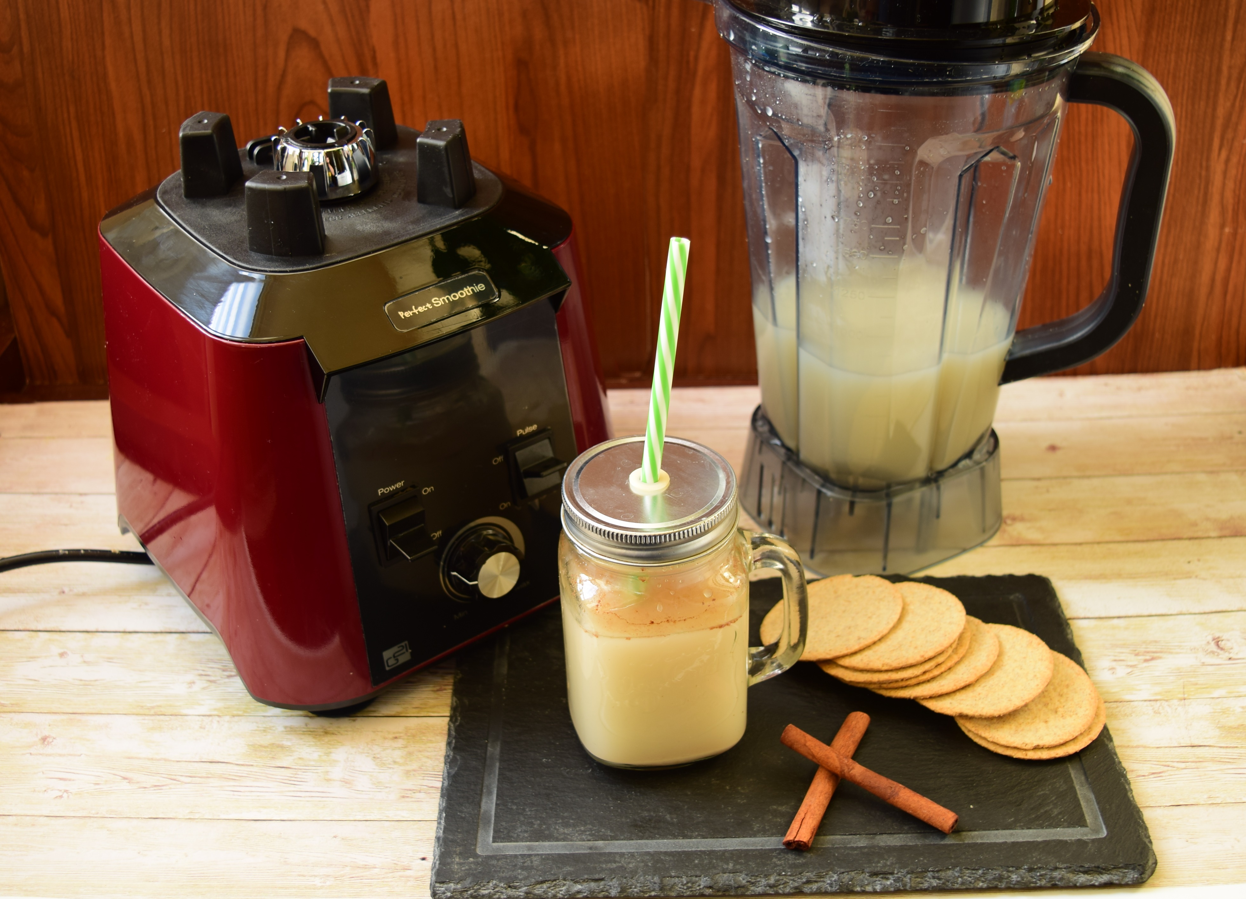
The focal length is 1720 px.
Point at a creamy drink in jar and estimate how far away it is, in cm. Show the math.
Pixel: (663, 607)
Opposite edges: (641, 437), (673, 763)
Size in pixels = sqrt((673 - 641)^2 + (763 - 437)^2) = 328 px
True size: about 13.5 cm
Depth = focal length * true size / size in pixels = 1720 * 13.5 / 328 = 70.8 cm
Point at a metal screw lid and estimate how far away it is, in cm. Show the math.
Pixel: (648, 516)
Opposite edges: (562, 503), (737, 501)
Size in pixels = sqrt((737 - 562)^2 + (503 - 501)^2) = 175 px
True size: about 7.0 cm
Depth = focal length * true size / size in pixels = 1720 * 7.0 / 175 = 68.8 cm
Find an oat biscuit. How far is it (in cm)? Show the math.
Pixel: (841, 615)
Opposite edges: (761, 639), (901, 598)
Size in pixels = sqrt((901 - 761)^2 + (639 - 598)^2) = 146 px
True size: about 6.7 cm
Depth = focal length * true size / size in pixels = 1720 * 6.7 / 146 = 78.9 cm
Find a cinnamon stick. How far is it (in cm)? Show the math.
Pixel: (870, 780)
Opposite edges: (783, 732), (954, 826)
Size in pixels = sqrt((954 - 783)^2 + (826 - 732)^2) = 195 px
True size: about 8.2 cm
Depth = focal length * true size / size in pixels = 1720 * 8.2 / 195 = 72.3 cm
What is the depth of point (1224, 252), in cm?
96.5
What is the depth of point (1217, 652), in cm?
79.7
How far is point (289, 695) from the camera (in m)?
0.754
